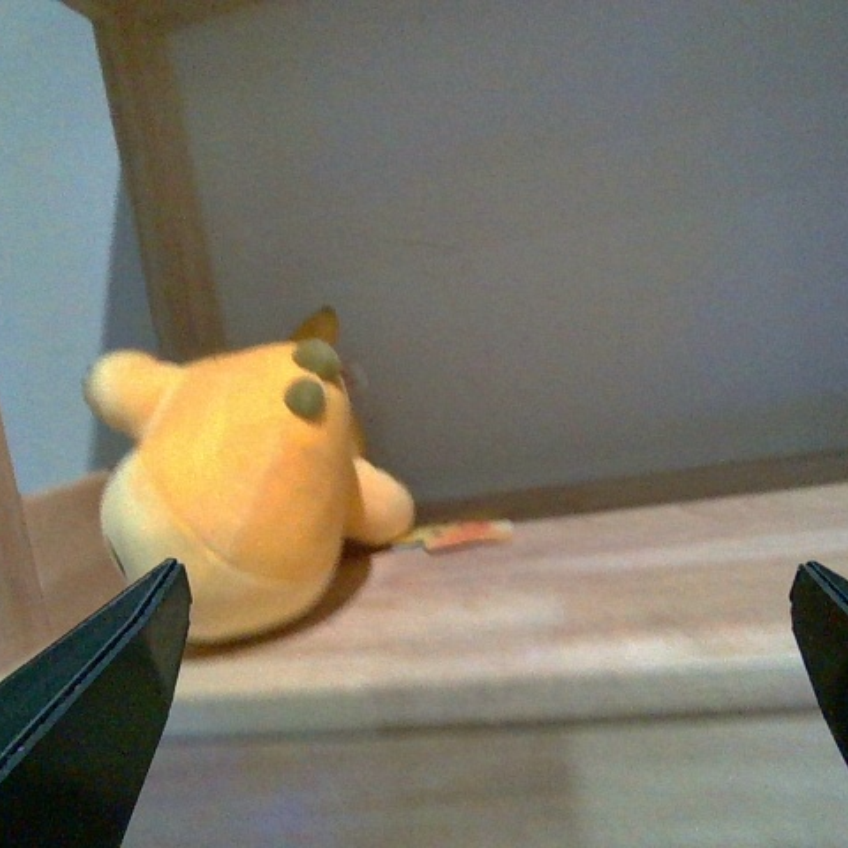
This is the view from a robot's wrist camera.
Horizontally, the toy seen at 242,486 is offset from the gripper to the left.
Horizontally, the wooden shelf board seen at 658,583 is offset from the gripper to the right.
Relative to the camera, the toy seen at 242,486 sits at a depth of twenty-eight centimetres.
